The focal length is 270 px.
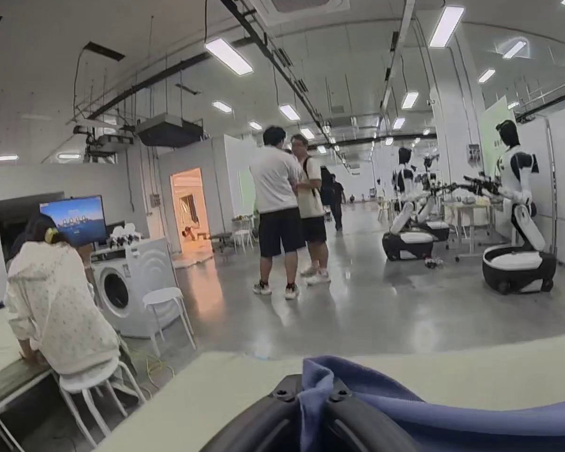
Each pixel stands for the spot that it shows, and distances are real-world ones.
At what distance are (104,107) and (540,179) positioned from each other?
7591mm

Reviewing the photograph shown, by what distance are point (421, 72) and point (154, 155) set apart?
306.44 inches

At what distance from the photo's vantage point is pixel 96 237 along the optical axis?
438.5 cm

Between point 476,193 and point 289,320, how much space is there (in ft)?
7.064

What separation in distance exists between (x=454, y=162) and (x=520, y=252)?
149.64 inches

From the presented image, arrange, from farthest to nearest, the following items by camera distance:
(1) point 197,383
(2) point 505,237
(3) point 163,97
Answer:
(3) point 163,97, (2) point 505,237, (1) point 197,383

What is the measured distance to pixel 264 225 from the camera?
265.4 cm

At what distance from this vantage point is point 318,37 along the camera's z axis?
568.2 centimetres

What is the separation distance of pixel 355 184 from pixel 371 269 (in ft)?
15.824

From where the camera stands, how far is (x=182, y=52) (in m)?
5.181

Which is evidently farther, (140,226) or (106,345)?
(140,226)

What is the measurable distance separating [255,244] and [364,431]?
6.972 m

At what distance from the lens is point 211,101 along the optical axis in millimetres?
7829

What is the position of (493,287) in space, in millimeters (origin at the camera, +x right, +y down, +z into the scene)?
(1920, 511, 1875)

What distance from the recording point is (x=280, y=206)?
2.546 m

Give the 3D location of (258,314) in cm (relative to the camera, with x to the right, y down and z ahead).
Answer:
(-23.6, 82.6, 241.2)

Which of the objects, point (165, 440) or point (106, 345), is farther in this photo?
point (106, 345)

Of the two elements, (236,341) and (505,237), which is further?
(505,237)

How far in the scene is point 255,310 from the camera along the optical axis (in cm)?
253.7

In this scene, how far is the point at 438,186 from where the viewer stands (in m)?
3.263

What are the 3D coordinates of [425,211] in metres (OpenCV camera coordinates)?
(2.608, -0.334, 4.455)

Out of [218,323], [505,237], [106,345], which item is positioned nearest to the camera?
[106,345]

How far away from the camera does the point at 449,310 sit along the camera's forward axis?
176.9 cm
